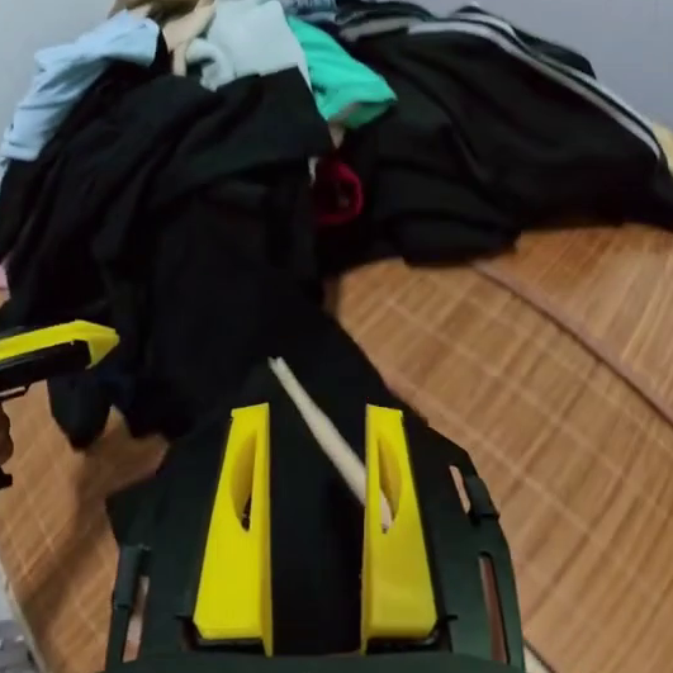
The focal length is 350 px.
What distance is the point at 380,112 from the camera at? -> around 36.6 cm
Taking depth into account, what's the distance between the point at 360,349 and the point at 411,222? -> around 16.5 cm
Roughly how far is the point at 380,112 from the point at 303,227 in the actual scene? -> around 17.2 cm
So which is further, the point at 194,335 or the point at 520,207? -> the point at 520,207
what's the gap in depth from the point at 223,295 to the point at 411,222 -> around 7.1 cm
In this picture, how far from the camera is the point at 360,349? -> around 35.3 cm
